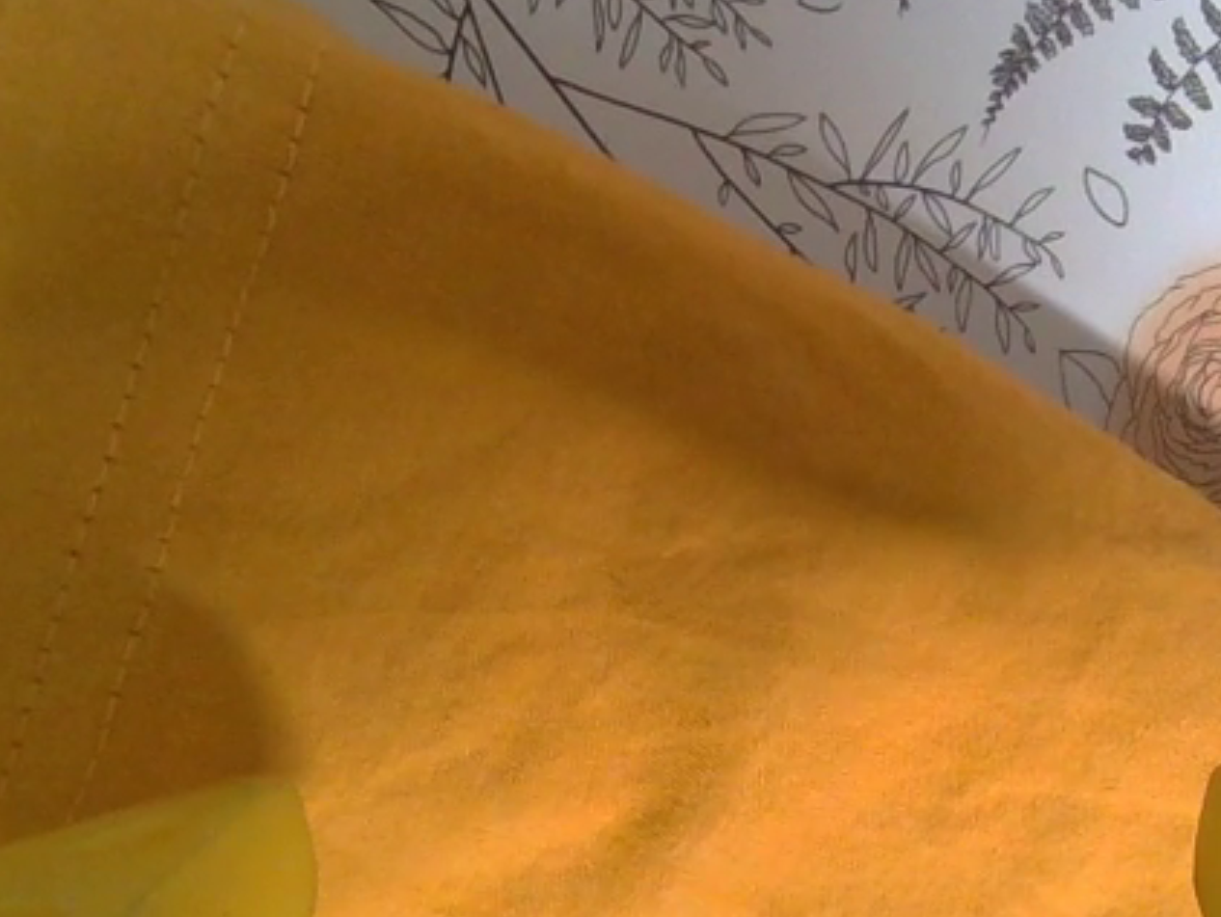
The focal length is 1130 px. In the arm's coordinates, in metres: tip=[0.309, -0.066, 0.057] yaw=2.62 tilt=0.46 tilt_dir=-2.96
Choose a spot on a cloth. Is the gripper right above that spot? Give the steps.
Cloth: at (666, 582)
Going straight down, the gripper lands at: (672, 713)
Gap right in the picture ≈ 0.000 m
Gap up in the picture ≈ 0.014 m
Picture right, in the arm's axes = (cos(yaw), sin(yaw)) = (cos(2.62), sin(2.62)) = (-0.867, 0.498)
Picture up, in the arm's axes = (-sin(yaw), cos(yaw)) = (-0.498, -0.867)
Move = gap right × picture right + gap up × picture up = 0.000 × (-0.867, 0.498) + 0.014 × (-0.498, -0.867) = (-0.007, -0.012) m
Target = tip + move = (0.309, -0.066) + (-0.007, -0.012) = (0.302, -0.078) m
Length of the move = √((-0.007)² + (-0.012)²) = 0.014 m
Lined up (within 0.02 m)? 0.014 < 0.02, so yes
